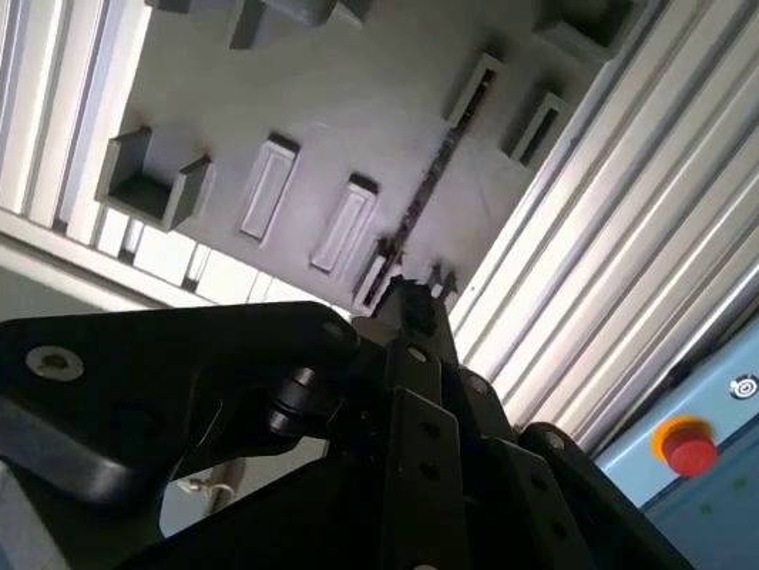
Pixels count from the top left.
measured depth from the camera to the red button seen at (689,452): 33.7 cm
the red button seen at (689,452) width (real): 2.8 cm
